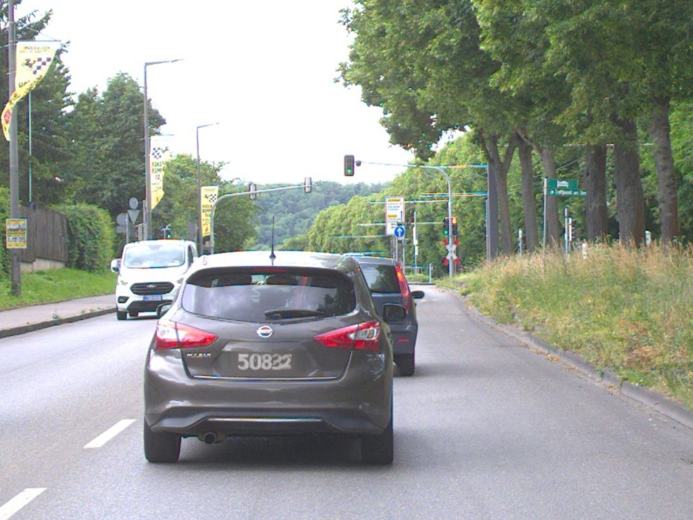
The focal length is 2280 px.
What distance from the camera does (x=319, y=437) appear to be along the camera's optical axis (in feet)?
50.2

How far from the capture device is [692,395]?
22.0m

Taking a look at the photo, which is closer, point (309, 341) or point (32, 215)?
point (309, 341)

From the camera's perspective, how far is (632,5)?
99.2 ft

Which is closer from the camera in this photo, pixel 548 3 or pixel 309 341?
pixel 309 341

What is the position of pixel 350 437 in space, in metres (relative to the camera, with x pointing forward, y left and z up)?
(15.32, -0.02, -1.18)

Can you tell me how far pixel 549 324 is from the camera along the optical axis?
41783 mm

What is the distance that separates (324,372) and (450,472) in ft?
4.35

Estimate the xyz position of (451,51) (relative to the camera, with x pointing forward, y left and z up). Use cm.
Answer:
(4839, -223, 440)

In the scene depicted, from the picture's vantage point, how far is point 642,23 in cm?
3234

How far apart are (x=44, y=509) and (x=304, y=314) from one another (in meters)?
2.66

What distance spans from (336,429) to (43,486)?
1.97 meters

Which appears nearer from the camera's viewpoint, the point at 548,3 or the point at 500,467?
the point at 500,467

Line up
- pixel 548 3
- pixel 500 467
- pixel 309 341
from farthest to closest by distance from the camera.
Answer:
pixel 548 3 → pixel 500 467 → pixel 309 341

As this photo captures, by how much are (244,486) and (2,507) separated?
6.46 ft

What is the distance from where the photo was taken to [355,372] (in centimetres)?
1540

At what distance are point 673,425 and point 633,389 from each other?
5413 mm

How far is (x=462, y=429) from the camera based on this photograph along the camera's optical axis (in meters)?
20.0

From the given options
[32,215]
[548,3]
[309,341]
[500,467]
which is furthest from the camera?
[32,215]

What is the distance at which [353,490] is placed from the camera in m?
14.7

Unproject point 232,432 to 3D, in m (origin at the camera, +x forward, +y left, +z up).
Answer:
(15.31, 0.77, -1.15)

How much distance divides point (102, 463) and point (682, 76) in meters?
21.8

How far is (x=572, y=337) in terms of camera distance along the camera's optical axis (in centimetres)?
3547
